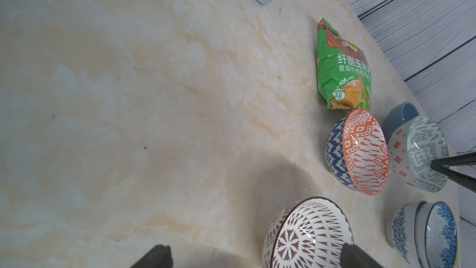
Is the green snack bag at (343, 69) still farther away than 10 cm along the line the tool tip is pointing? Yes.
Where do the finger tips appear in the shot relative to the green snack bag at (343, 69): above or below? Below.
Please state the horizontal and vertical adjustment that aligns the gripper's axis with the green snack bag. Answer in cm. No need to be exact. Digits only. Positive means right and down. [+15, -6]
